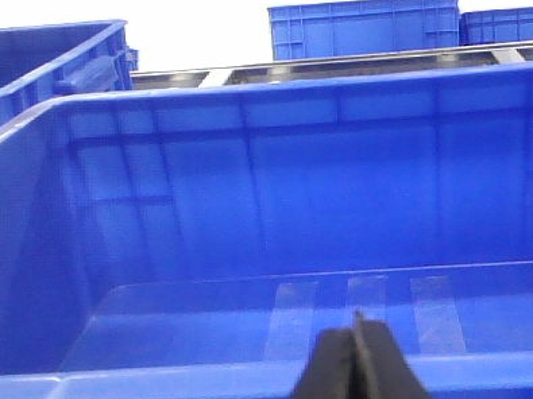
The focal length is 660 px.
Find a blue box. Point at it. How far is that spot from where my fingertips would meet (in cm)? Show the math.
Where the fingertips would meet: pixel (358, 375), depth ≈ 11.7 cm
Blue box: pixel (416, 20), depth ≈ 148.7 cm
Ahead = object depth - fingertip depth = 148.7 - 11.7 = 137.0 cm
Right of the fingertips ≈ 16.4 cm
Down from the fingertips ≈ -41.7 cm
Total distance = √(ahead² + right² + down²) = √(137.0² + 16.4² + (-41.7)²) = 144.1 cm
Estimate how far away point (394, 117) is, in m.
0.475
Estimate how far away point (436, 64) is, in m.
1.134
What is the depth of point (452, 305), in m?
0.484
